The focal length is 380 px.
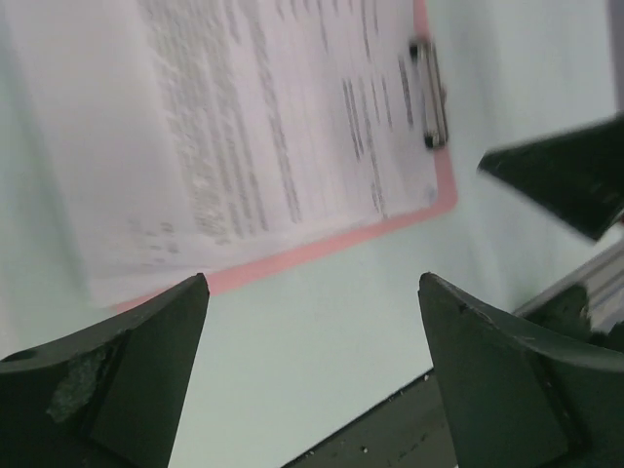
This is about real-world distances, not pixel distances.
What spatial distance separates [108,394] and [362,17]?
0.31 meters

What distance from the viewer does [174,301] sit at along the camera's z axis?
0.373 ft

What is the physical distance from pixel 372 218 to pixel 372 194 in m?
0.02

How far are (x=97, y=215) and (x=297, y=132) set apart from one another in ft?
0.49

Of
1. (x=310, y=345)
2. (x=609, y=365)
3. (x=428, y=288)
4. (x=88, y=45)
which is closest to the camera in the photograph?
(x=609, y=365)

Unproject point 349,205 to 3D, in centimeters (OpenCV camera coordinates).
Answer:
(1.5, -3.1, 31.7)

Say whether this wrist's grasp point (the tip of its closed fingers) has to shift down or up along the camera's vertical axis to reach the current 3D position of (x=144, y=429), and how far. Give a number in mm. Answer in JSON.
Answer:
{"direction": "down", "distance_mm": 29}

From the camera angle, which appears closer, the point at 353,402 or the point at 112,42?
the point at 112,42

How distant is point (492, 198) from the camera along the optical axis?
39.9 cm

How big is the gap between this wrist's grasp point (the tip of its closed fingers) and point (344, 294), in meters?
0.18

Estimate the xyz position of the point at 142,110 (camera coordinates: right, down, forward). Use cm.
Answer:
(-12.2, -8.5, 23.7)

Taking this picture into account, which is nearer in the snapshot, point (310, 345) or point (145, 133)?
point (145, 133)

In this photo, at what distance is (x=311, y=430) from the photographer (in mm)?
326

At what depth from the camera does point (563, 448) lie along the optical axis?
6.7 cm

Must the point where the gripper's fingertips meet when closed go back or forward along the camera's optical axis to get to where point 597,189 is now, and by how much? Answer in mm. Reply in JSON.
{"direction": "forward", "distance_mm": 45}

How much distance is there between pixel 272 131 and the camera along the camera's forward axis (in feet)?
0.91

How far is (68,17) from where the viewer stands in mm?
214

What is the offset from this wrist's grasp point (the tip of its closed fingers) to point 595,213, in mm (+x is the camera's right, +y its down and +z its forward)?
(134, -33, 44)

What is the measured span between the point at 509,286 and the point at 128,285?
0.38 meters

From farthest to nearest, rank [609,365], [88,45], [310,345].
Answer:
[310,345] > [88,45] > [609,365]

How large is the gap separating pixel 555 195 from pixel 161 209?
0.779ft

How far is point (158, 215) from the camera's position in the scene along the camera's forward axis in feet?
0.82

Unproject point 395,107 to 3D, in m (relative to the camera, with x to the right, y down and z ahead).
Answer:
(0.053, -0.115, 0.322)

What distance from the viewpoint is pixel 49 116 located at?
21.5 centimetres

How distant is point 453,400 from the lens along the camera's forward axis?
114 millimetres

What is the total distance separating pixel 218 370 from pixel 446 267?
23.3 centimetres

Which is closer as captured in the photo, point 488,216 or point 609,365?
point 609,365
